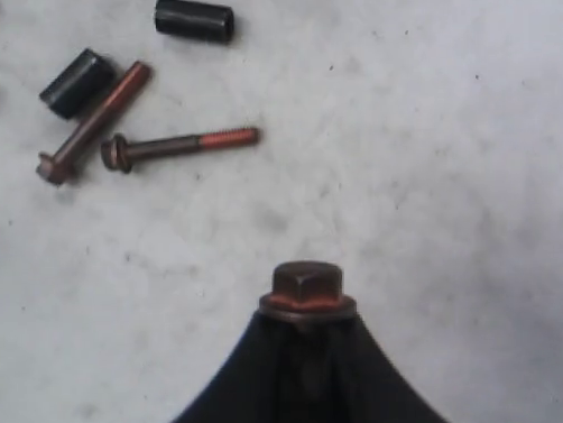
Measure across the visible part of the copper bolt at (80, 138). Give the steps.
True size ≈ 7.2 cm
Opposite edges: (42, 177), (150, 69)
Size in pixels = √((150 - 42)² + (177 - 69)²) = 153 px
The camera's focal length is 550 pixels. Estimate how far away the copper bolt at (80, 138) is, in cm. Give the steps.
Depth = focal length · true size / size in pixels = 550 · 7.2 / 153 = 25.9 cm
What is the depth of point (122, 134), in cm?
27.3
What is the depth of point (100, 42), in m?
0.273
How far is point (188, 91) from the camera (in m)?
0.270
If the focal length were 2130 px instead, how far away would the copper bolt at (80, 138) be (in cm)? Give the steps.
Depth = focal length · true size / size in pixels = 2130 · 7.2 / 153 = 100.2 cm
